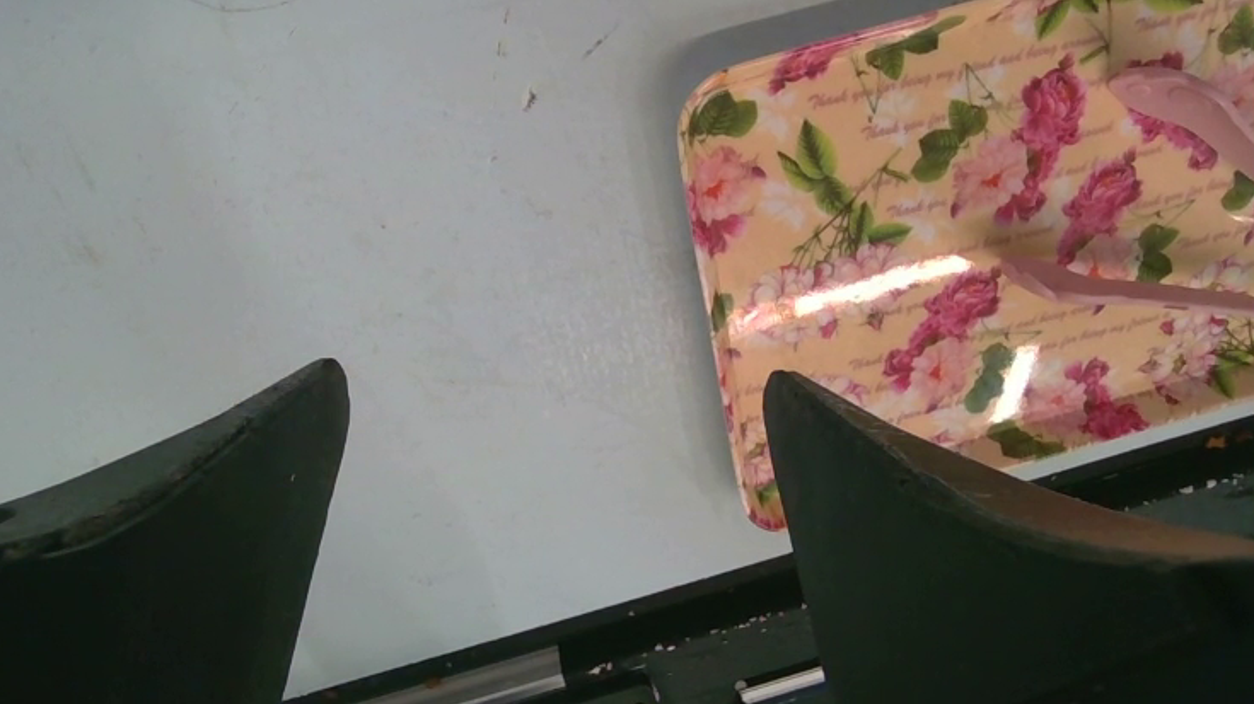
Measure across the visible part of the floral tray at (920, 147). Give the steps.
True span ≈ 23.5 cm
Edge pixels: (711, 307), (1234, 170)
Span in pixels = √((1234 - 711)² + (307 - 170)²) = 541 px
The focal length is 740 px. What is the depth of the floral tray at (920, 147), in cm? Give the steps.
Distance = focal length · true span / span in pixels = 740 · 23.5 / 541 = 32.1 cm
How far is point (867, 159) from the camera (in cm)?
29.3
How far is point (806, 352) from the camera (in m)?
0.321
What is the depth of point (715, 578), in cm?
36.8
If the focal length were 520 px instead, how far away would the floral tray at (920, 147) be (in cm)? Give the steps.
Distance = focal length · true span / span in pixels = 520 · 23.5 / 541 = 22.6 cm
